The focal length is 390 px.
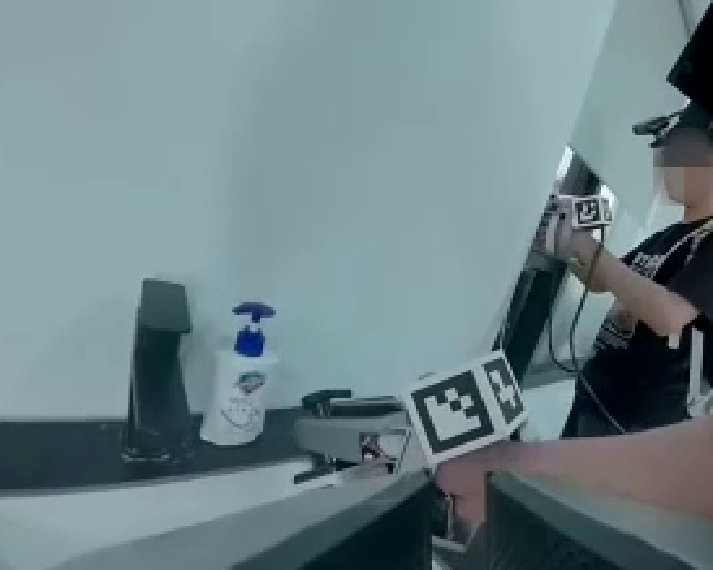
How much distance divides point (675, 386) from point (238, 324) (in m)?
0.939

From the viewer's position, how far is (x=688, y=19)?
130.5 centimetres

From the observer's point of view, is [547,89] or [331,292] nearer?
[331,292]

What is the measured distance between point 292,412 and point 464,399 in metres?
0.348

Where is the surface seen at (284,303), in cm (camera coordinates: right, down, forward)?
(-9.2, 2.3, 51.8)

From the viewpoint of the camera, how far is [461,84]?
0.537m

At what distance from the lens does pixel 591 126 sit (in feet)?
3.906

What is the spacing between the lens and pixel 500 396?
0.282 m

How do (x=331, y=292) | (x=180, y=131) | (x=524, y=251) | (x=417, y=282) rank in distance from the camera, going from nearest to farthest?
(x=180, y=131), (x=331, y=292), (x=417, y=282), (x=524, y=251)

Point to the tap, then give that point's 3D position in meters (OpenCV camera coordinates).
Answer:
(157, 365), at (-0.185, 0.072, 0.359)

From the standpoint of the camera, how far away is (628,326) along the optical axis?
2.684ft

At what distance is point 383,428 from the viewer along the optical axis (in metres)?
0.320

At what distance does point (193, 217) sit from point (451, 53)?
406mm

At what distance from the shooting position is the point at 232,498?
404 mm

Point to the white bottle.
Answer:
(240,376)

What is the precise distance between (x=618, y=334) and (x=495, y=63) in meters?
0.721

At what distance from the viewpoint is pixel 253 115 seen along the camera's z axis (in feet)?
1.358

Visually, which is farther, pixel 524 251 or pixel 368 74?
pixel 524 251

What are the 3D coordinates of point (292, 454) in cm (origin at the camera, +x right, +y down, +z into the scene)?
(-8.5, 20.9, 47.9)
